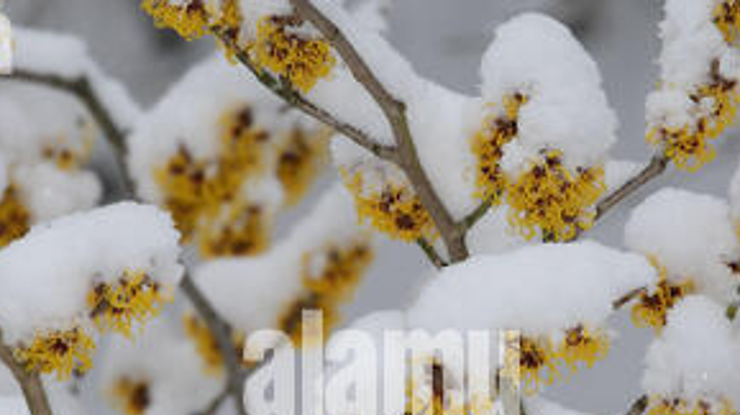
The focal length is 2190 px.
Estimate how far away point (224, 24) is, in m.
0.722
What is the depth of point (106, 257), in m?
0.678
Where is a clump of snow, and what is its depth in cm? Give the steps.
Position in the image: (531, 290)
Endpoints: (410, 308), (654, 272)
Size in the image = √((654 - 410)² + (308 - 272)²) = 247 px
True size ≈ 7.3 cm
Depth = focal length × true size / size in the image = 2190 × 7.3 / 247 = 64.7 cm
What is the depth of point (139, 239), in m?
0.683
